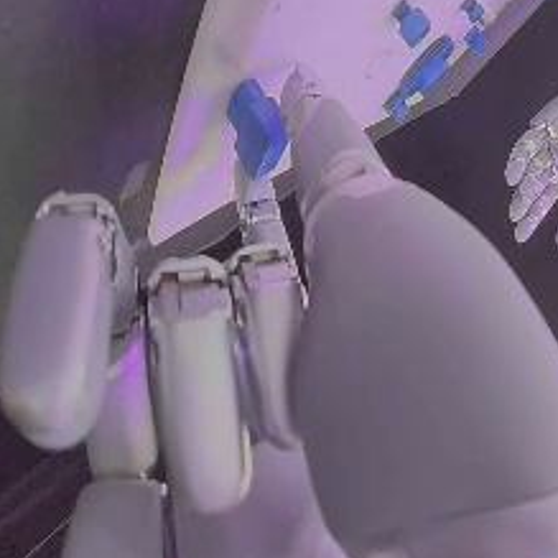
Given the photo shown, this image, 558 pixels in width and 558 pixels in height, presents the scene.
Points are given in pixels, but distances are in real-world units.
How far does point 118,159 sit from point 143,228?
6.2 centimetres

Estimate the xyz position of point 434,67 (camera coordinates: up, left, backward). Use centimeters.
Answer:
(14.3, -12.9, -24.7)

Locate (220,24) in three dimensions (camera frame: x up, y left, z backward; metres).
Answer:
(0.057, 0.019, -0.088)

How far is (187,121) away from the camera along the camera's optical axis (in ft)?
0.399

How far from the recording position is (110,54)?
0.264 ft

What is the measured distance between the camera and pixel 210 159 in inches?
6.30

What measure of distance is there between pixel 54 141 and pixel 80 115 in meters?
0.010

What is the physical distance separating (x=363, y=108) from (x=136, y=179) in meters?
0.192

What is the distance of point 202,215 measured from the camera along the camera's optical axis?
0.699ft

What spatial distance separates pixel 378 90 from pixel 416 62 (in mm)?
40

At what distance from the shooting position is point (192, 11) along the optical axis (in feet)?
0.285

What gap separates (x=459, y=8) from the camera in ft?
0.693

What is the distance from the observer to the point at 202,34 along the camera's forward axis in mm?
93

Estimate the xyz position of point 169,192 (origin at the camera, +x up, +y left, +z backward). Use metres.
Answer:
(0.031, 0.053, -0.159)

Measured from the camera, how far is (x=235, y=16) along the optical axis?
0.084 metres

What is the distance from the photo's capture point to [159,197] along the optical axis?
15.7 cm

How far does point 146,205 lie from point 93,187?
0.042 meters
